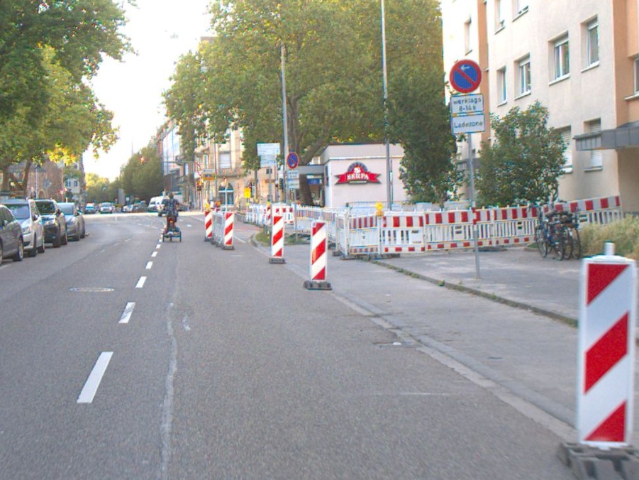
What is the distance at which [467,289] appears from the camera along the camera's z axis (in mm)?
19127

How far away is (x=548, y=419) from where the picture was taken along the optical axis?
8.35m

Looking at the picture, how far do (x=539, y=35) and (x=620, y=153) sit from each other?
9.09 m

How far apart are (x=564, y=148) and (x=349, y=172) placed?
1318 inches

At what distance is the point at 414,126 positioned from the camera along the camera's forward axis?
42.7 meters

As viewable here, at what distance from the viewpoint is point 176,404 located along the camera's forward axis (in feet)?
28.4

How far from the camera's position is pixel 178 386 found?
939 centimetres

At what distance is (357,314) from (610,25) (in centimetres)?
1867

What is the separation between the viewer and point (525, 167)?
110ft

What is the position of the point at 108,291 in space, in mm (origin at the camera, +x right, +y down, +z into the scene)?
(-3607, 842, 19364)

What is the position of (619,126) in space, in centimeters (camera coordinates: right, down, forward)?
(797, -292, 3154)

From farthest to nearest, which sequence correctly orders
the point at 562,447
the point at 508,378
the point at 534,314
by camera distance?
the point at 534,314
the point at 508,378
the point at 562,447

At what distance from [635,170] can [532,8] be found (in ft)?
34.0

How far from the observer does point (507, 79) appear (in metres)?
44.3

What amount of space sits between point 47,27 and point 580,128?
2117cm

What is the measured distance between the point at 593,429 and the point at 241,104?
70.2m

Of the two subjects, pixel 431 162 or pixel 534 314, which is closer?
pixel 534 314

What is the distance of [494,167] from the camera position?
3396cm

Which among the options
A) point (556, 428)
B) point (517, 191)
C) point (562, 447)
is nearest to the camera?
point (562, 447)

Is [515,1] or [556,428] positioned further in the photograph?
[515,1]

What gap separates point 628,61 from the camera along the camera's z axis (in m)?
31.5

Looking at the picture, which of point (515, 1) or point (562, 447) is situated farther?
point (515, 1)

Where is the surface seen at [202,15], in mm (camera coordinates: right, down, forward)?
(-7737, -14201, 75287)
